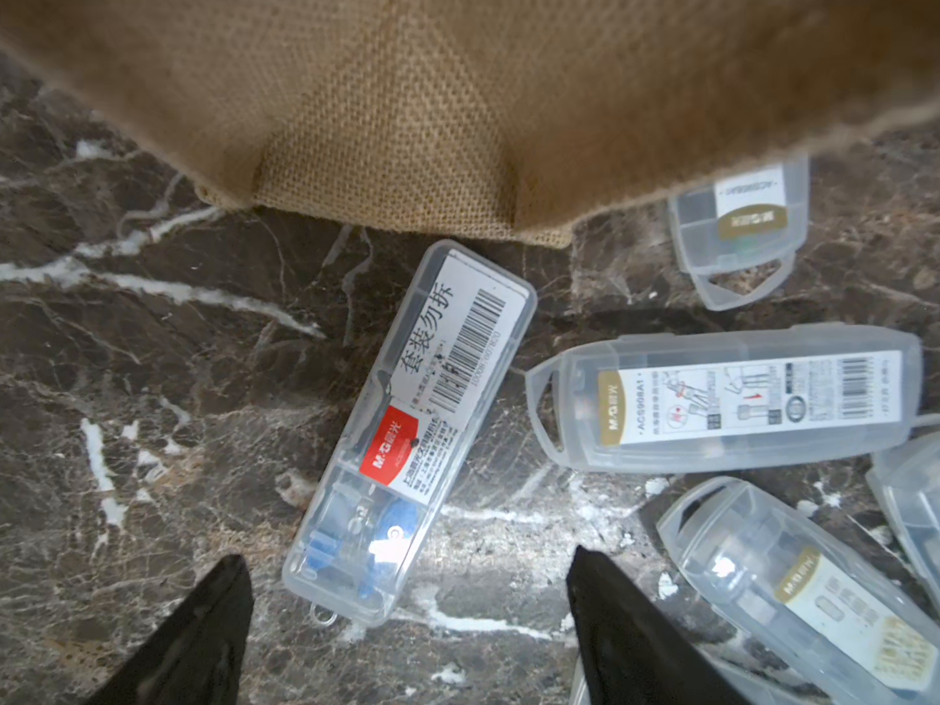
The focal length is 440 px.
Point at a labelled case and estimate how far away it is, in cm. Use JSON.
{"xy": [464, 314], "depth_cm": 14.3}
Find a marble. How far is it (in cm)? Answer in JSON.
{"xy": [85, 357], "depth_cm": 15.6}
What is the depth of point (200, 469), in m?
0.16
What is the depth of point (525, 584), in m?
0.17
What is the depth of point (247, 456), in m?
0.16
